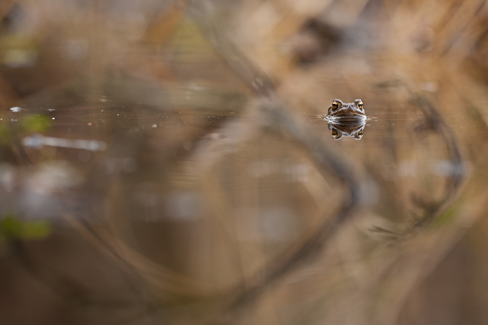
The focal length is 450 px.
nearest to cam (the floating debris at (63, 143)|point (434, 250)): point (434, 250)
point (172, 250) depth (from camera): 0.161 meters
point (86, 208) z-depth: 0.180 meters
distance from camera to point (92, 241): 0.162 meters
